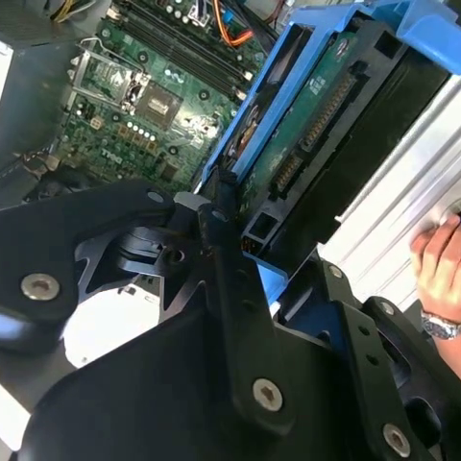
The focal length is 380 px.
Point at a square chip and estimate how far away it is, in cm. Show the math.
Pixel: (159, 105)
Opposite edges: (142, 96), (175, 114)
Apparent size = √((175 - 142)² + (114 - 96)²) = 38 px
Physical size ≈ 4.1 cm
Distance from the camera = focal length × physical size / apparent size = 380 × 4.1 / 38 = 41.0 cm
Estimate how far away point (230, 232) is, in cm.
11.3
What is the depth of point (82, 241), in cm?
8.6
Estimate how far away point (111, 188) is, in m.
0.11
